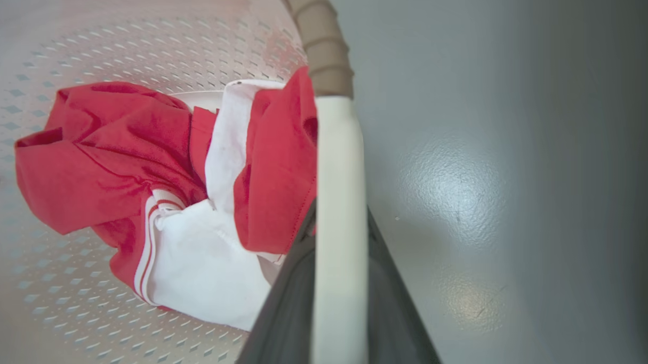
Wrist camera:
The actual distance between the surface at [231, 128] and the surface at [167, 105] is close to 2 inches.
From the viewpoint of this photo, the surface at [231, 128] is 6 inches away.
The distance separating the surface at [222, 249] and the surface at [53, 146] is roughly 5 inches.
